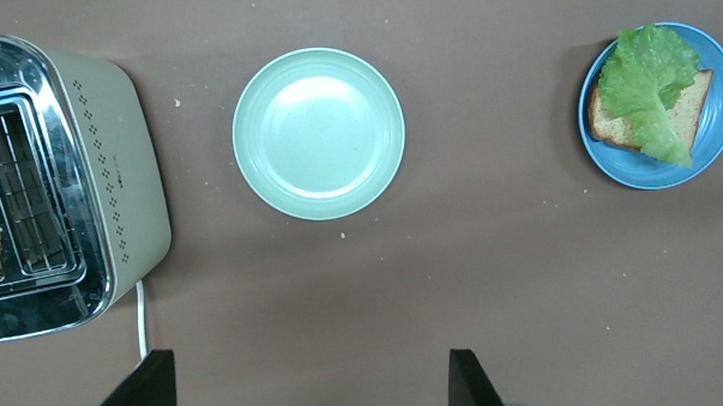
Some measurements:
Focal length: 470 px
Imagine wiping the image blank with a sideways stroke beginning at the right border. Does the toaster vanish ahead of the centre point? no
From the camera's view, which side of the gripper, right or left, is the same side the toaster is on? left
